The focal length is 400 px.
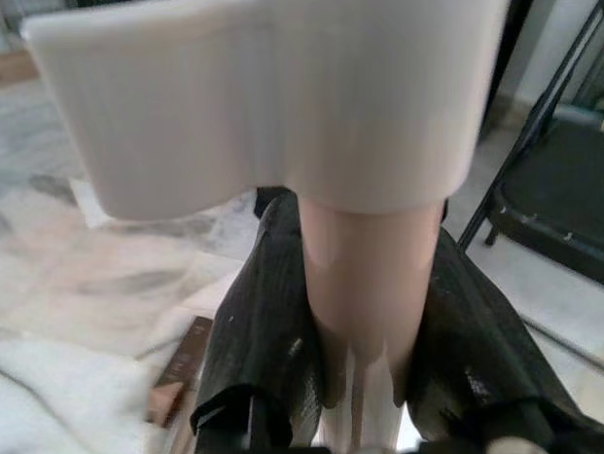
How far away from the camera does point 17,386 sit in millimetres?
698

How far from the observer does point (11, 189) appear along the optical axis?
1.067 metres

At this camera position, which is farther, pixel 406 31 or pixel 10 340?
pixel 10 340

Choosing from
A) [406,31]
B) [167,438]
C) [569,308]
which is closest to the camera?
[406,31]

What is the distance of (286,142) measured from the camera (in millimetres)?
63

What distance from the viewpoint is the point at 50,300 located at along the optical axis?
0.828 meters

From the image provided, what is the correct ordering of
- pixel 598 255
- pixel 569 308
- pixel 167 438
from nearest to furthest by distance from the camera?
pixel 598 255
pixel 167 438
pixel 569 308

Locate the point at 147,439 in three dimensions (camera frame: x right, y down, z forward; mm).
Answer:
(-249, 342, 633)

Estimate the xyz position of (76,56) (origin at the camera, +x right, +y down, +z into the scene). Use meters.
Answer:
(-0.031, -0.024, 0.054)

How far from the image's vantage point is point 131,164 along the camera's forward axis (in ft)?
0.209

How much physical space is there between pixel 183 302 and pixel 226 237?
201 mm

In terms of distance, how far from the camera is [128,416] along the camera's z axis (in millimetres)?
661

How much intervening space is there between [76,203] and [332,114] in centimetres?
115.0

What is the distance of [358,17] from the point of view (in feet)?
0.162

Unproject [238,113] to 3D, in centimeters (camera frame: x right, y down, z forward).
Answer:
(-1.0, -1.8, 6.2)

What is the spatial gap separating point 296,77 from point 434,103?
2.0cm

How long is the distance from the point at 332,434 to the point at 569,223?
1.658ft

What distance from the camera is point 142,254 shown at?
3.008ft

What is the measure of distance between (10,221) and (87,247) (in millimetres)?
235

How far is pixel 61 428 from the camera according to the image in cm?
64.5

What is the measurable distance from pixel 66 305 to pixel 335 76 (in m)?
0.933

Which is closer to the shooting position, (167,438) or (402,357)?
(402,357)
